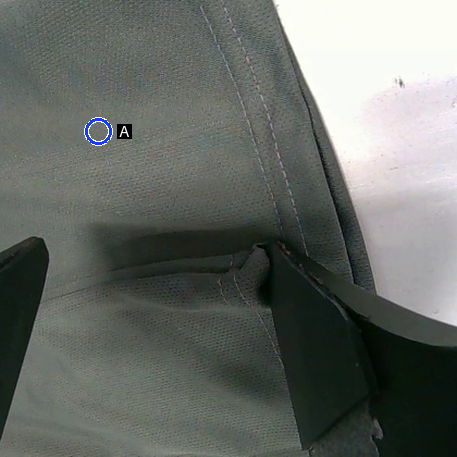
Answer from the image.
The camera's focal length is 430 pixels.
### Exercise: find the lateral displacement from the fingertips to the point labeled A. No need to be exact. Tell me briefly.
It comes to 2 centimeters left.

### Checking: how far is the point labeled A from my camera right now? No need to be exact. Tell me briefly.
Approximately 15 centimeters.

